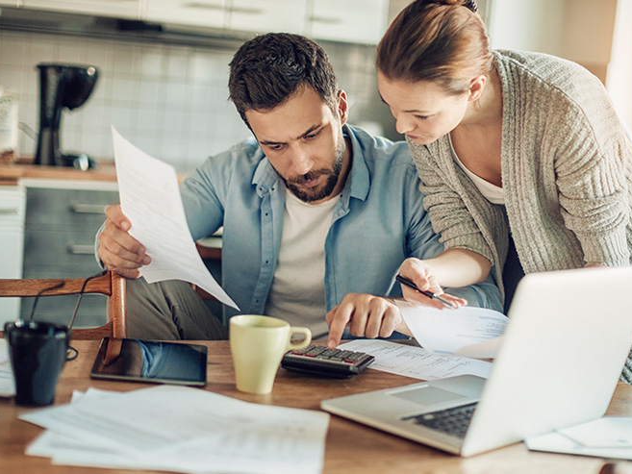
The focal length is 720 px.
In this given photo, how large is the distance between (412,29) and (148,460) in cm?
84

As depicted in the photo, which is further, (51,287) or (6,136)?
(6,136)

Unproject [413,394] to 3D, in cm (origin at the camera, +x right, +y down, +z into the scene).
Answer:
(13, 20, 92)

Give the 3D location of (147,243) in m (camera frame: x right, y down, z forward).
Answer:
(-0.28, 0.01, 1.21)

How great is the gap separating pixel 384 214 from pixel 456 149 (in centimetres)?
24

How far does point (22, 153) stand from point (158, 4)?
0.92 m

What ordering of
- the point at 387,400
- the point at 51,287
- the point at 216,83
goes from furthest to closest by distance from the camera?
the point at 216,83 → the point at 51,287 → the point at 387,400

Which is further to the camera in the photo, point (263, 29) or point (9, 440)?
point (263, 29)

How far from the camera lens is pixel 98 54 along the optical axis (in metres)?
3.33

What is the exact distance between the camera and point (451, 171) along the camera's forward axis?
1465 millimetres

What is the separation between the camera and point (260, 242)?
166 cm

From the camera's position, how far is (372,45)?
11.3 ft

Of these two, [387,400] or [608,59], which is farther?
[608,59]

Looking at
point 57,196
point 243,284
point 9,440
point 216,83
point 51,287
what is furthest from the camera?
point 216,83

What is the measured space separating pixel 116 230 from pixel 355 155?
0.63m

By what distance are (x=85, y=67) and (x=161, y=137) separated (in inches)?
25.4

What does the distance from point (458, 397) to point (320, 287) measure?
768 millimetres

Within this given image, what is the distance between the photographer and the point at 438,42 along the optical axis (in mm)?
1191

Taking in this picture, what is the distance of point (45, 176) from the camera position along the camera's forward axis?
274 centimetres

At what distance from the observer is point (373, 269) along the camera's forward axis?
1629 mm

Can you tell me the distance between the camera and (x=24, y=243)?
2.78 meters

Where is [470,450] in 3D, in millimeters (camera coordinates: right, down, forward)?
(162, 223, 746)

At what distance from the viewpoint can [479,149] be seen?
1481mm
